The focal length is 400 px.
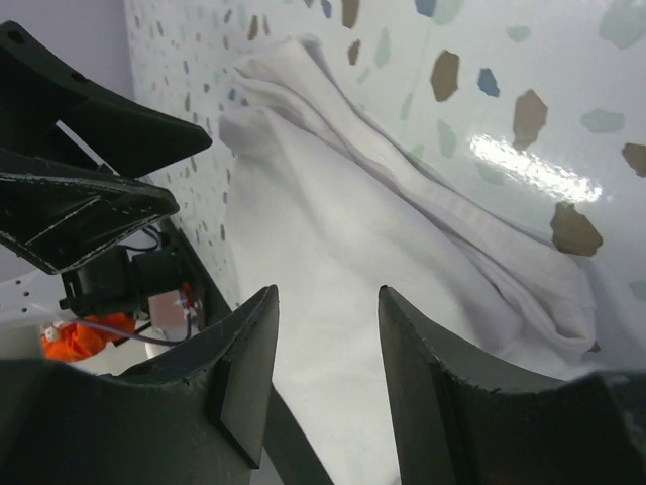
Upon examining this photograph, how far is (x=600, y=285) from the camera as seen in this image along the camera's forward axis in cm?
12.7

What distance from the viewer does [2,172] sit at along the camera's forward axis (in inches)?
6.79

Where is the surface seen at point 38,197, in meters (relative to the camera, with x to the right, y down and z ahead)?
(-0.141, -0.025, 0.190)

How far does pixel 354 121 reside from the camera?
209 millimetres

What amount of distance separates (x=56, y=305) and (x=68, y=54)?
1.269 feet

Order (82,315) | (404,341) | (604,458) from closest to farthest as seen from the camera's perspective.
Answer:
(604,458) → (404,341) → (82,315)

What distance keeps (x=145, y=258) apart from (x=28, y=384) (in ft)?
1.80

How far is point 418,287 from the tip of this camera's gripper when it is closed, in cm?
5.1

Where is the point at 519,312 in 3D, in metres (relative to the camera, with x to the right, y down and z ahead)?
(0.073, 0.025, 0.154)

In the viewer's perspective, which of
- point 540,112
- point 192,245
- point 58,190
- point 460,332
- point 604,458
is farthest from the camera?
point 192,245

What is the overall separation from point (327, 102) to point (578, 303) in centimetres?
15.9

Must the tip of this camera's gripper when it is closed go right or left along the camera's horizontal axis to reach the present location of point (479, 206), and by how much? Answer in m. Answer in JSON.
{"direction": "right", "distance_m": 0.061}

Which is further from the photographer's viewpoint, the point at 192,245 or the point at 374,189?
the point at 192,245

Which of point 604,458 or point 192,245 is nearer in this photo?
point 604,458

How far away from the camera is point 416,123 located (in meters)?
0.18

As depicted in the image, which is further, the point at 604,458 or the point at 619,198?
the point at 619,198

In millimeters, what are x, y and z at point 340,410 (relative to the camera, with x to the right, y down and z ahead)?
(6, 106, 260)

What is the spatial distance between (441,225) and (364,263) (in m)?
0.04

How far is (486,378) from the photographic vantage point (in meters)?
0.07

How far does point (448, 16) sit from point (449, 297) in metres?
0.11

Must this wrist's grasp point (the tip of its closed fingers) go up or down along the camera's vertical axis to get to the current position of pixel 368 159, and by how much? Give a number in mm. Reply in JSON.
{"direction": "up", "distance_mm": 64}

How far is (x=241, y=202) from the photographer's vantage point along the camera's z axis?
310 mm

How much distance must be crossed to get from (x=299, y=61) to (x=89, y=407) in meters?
0.22

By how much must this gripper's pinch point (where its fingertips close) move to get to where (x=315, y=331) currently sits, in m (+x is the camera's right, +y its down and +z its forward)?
(-0.009, 0.037, 0.115)

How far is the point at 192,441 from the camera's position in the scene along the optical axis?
2.39 inches

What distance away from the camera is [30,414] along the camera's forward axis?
0.03 m

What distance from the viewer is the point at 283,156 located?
0.789ft
